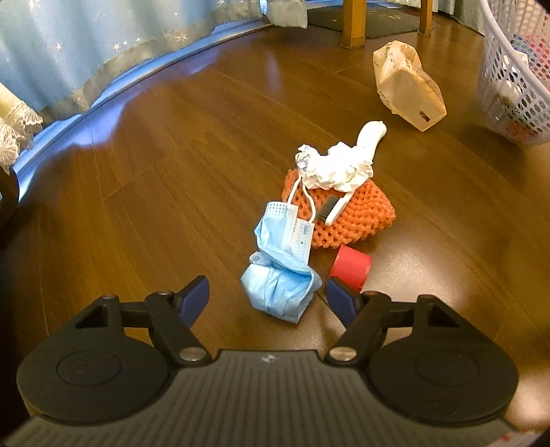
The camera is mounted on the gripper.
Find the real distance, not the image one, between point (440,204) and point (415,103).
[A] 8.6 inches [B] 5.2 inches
[B] 5.2 inches
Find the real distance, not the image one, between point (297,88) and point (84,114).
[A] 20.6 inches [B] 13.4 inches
[A] 20.6 inches
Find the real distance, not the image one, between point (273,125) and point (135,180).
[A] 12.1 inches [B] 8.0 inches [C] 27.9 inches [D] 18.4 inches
[B] 8.0 inches
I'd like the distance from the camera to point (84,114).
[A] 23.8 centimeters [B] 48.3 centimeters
[B] 48.3 centimeters
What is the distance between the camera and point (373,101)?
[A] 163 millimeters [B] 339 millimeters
[B] 339 millimeters
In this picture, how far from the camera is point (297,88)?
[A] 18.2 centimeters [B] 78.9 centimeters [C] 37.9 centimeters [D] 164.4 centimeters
[C] 37.9 centimeters
